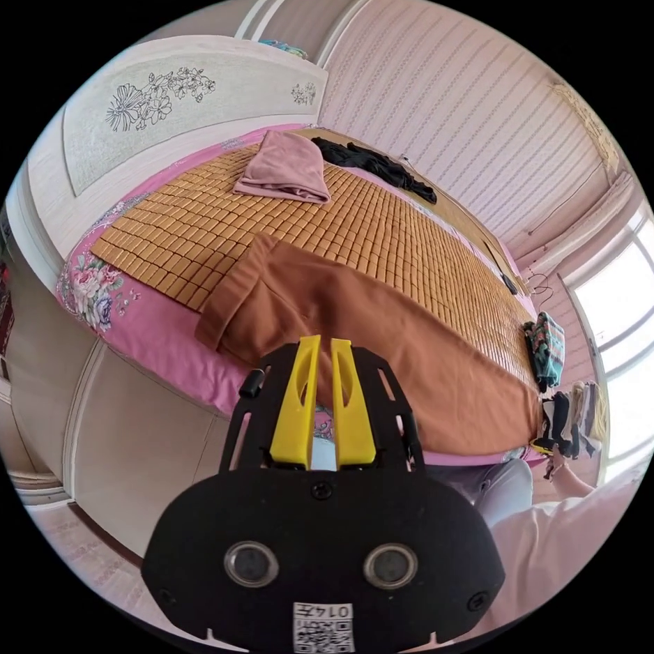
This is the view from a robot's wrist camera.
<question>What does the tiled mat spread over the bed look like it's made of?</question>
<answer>It looks like it's made of small bamboo or wooden tiles.</answer>
<question>For the bamboo mat at x=202, y=224 and the spot at x=376, y=165, which is farther from the camera? Answer in a sentence.</question>
<answer>Of the bamboo mat at x=202, y=224 and the spot at x=376, y=165, the more distant from the viewpoint is the spot at x=376, y=165.</answer>
<question>Along the viewing direction, how far away is point x=306, y=240? Answer in a sentence.</question>
<answer>Seen from the camera, point x=306, y=240 lies at a depth of 15.2 inches.</answer>
<question>If I'm looking through this camera, how far away is the folded pink garment at x=282, y=169? Answer in a sentence.</question>
<answer>The camera sees the folded pink garment at x=282, y=169 at a depth of 16.4 inches.</answer>
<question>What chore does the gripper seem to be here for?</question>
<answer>Folding clothes</answer>
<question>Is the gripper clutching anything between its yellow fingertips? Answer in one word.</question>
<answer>Nothing</answer>
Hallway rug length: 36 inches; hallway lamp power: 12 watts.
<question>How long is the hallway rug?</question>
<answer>The hallway rug is 36 inches long.</answer>
